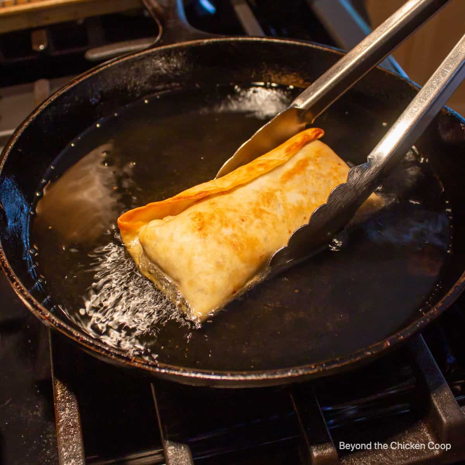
From the viewpoint of this photo, the golden brown tortilla is 394 millimetres away.
